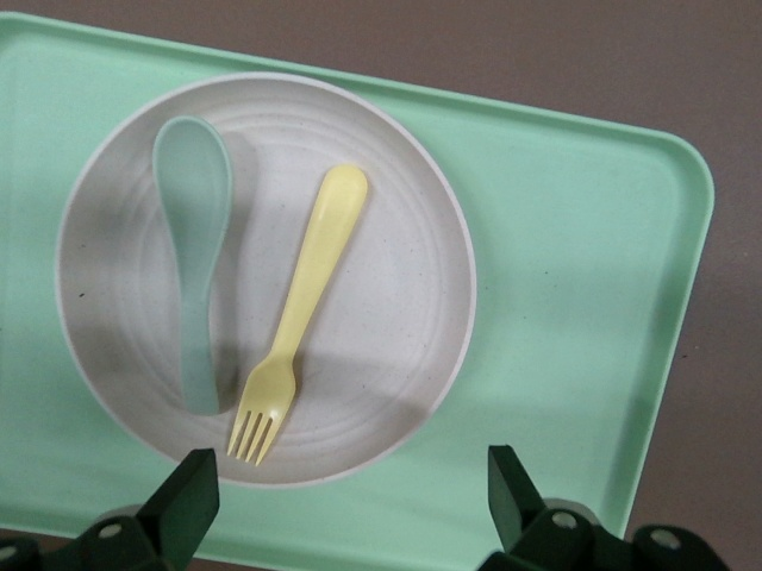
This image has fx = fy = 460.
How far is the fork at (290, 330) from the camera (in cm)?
24.0
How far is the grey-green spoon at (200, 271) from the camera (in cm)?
22.8
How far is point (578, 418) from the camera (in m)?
0.25
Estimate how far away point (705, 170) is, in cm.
22.5
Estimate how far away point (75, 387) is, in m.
0.25
